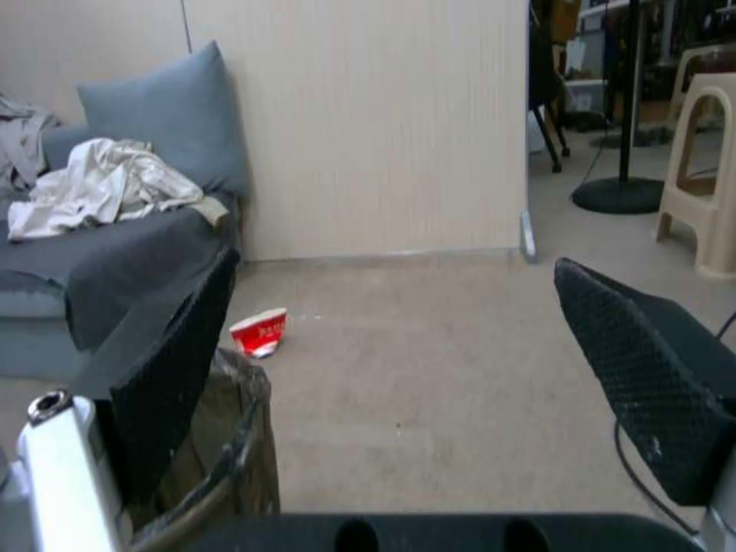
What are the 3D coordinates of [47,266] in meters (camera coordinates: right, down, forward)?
(-0.846, -0.014, 0.969)

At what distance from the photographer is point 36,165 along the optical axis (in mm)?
1639

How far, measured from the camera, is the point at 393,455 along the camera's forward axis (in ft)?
2.31

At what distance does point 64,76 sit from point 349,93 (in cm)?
133.3

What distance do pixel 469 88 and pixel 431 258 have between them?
479mm

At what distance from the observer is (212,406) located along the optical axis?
52.6 cm

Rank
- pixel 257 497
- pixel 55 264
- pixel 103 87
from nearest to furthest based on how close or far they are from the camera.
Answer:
pixel 257 497 → pixel 55 264 → pixel 103 87

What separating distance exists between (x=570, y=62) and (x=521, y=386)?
4.09 m

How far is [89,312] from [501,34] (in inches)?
54.39

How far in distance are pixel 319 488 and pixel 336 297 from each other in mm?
665

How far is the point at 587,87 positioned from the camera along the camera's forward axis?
3354 millimetres

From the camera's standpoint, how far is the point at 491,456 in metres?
0.67

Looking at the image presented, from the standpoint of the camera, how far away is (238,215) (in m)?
1.60

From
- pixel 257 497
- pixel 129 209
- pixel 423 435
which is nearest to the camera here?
pixel 257 497

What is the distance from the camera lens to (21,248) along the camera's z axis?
1.14 metres

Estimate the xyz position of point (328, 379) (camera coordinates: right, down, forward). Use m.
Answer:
(-0.103, 0.197, 0.930)

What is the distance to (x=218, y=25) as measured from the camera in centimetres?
144.5

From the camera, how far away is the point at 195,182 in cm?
146.2

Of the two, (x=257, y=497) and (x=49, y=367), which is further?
(x=49, y=367)

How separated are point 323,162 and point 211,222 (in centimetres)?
45.8

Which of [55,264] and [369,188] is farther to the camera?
[369,188]

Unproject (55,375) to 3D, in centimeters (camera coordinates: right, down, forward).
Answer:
(-92.2, 22.4, 108.5)

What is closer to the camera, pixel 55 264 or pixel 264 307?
pixel 55 264
